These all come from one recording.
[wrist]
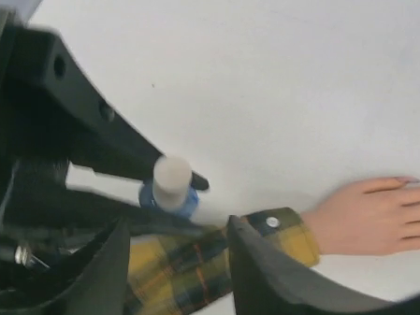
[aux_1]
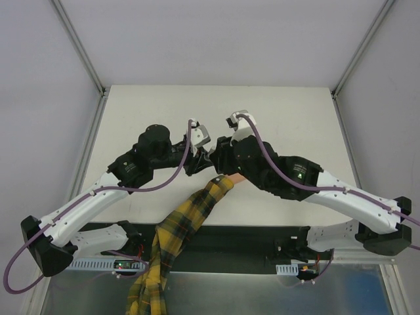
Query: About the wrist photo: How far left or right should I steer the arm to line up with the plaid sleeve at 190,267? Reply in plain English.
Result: 11 mm to the right.
